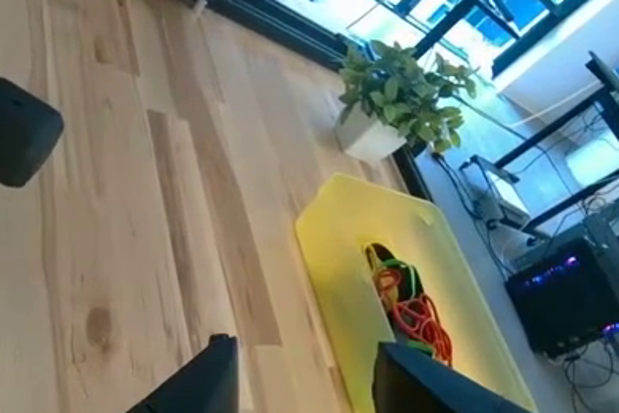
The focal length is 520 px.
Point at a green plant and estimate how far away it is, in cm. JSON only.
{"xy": [392, 89], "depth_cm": 57.1}
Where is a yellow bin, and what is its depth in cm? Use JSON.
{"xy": [346, 227], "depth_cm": 46.3}
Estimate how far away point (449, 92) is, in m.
0.59
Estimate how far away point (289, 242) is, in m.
0.49
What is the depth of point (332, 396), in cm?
41.9
